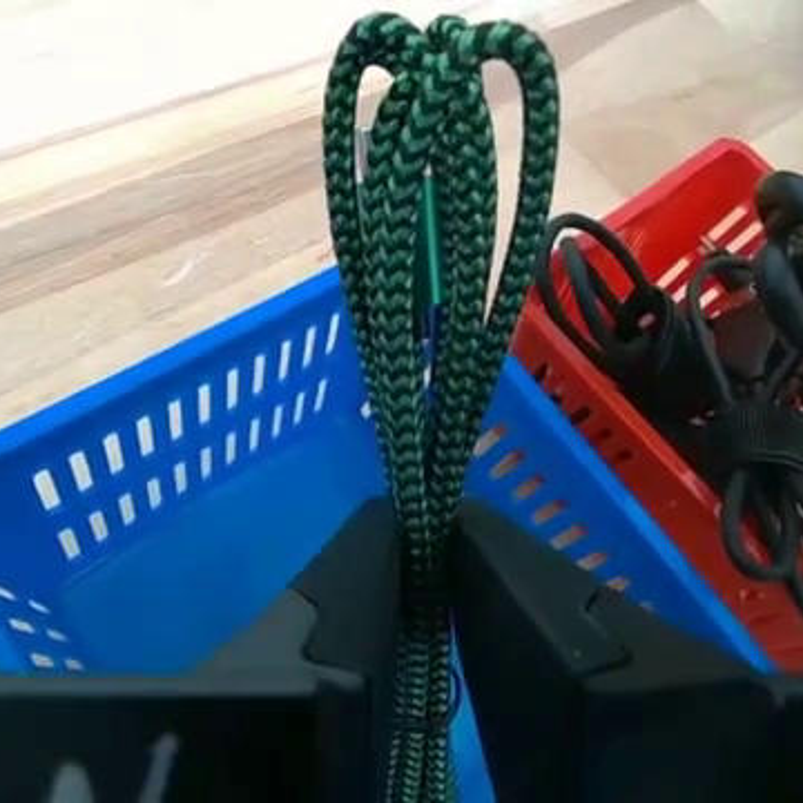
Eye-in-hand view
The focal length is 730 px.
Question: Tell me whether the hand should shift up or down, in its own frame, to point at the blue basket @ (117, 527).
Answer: down

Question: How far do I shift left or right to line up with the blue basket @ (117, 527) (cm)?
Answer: left 6.6 centimetres

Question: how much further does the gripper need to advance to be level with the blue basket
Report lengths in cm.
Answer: approx. 4.8 centimetres

